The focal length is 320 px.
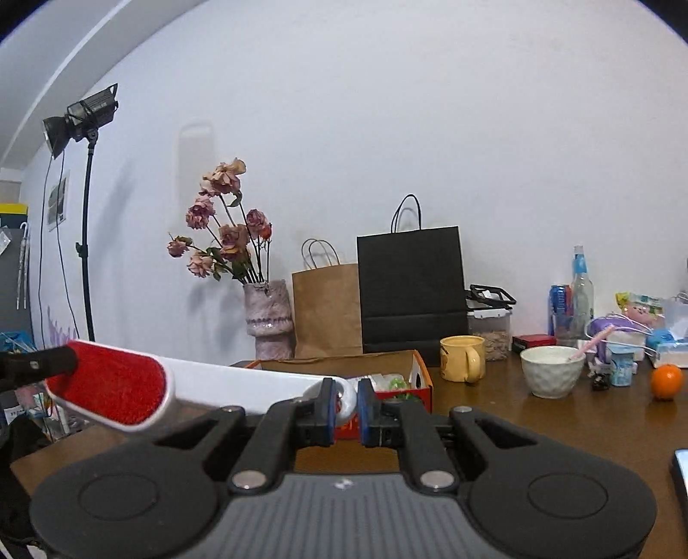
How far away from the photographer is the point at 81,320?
4.451 feet

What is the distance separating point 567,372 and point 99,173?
2.027 m

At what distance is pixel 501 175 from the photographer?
2.420 ft

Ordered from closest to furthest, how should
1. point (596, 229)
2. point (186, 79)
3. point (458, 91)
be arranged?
point (596, 229), point (458, 91), point (186, 79)

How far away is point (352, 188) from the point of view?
2.822ft

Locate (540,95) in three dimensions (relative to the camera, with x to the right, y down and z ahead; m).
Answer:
(0.581, -0.641, 0.657)

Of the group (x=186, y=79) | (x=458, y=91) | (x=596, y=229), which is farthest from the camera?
(x=186, y=79)

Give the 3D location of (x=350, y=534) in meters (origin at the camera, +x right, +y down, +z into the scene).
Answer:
(0.001, 0.035, 0.042)

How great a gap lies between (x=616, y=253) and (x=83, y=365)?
42.61 inches

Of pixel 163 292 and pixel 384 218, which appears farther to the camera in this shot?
pixel 163 292

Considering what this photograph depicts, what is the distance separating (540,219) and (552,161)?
183 millimetres

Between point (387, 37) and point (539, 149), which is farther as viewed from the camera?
point (387, 37)

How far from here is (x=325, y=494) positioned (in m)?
0.052

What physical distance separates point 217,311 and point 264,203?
397 millimetres

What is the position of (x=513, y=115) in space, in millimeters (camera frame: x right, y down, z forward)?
(478, -556, 698)

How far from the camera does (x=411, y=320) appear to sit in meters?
0.740

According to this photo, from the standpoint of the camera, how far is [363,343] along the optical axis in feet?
2.585

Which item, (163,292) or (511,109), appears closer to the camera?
(511,109)

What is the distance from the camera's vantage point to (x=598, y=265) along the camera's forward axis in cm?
67.8

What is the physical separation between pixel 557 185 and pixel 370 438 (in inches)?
35.91

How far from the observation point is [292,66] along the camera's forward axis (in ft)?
2.847

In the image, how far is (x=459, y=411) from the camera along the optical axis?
91 millimetres

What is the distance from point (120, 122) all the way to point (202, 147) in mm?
765
